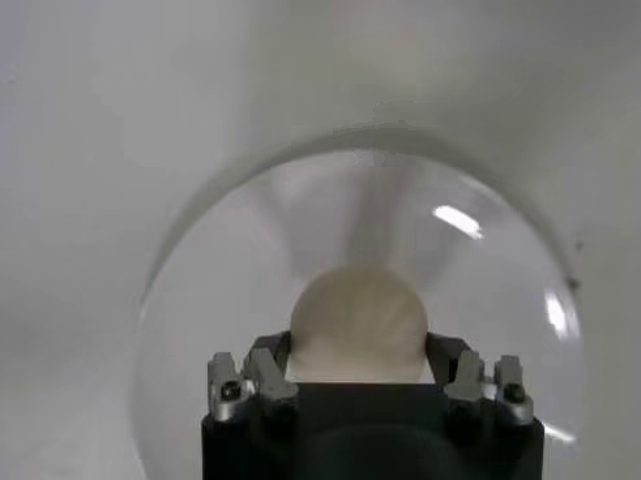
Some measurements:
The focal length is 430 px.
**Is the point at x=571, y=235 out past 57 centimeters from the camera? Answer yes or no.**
no

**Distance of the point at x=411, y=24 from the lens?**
31.3 centimeters

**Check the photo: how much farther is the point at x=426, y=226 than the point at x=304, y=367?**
8.9 centimeters

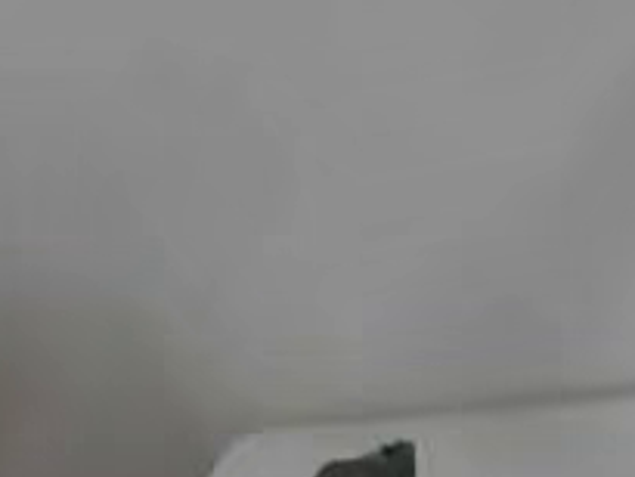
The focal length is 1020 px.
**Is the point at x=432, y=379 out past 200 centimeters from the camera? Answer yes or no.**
no

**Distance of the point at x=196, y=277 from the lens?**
72.0 centimeters

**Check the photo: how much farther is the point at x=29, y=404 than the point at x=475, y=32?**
17.2 centimeters

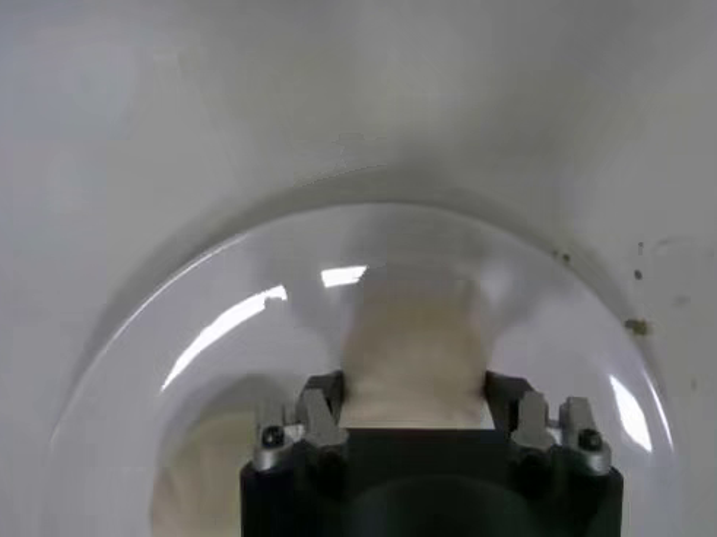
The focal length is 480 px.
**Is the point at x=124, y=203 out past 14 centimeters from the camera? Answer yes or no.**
yes

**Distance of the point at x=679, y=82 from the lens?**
26.7 centimeters

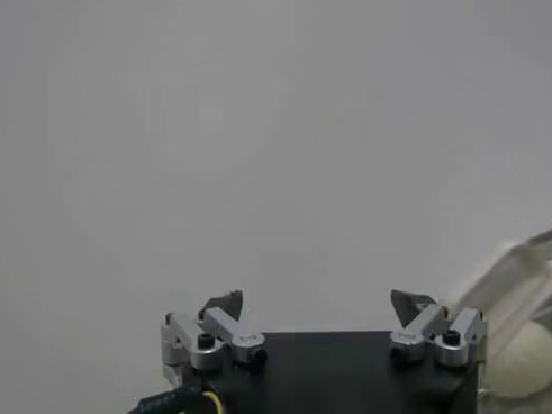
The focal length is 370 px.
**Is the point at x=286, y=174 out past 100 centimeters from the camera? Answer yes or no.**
no

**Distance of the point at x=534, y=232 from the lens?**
64.1 centimeters

